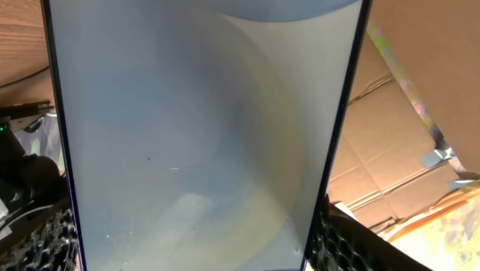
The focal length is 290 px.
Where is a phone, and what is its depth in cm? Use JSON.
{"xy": [204, 38], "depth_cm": 7.1}
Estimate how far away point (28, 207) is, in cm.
42.9
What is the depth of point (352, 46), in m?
0.071
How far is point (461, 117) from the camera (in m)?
0.693
